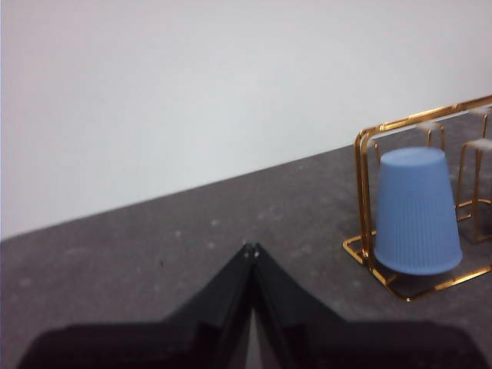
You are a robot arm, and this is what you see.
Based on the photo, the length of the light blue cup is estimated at 12 centimetres.
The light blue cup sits 33 centimetres from the camera.
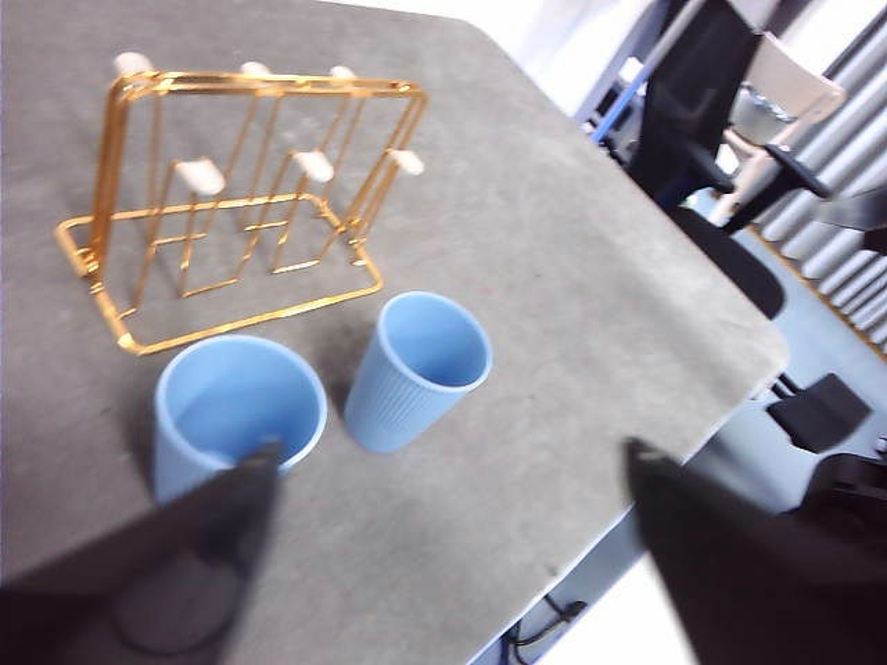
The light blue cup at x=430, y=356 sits 47 centimetres from the camera.
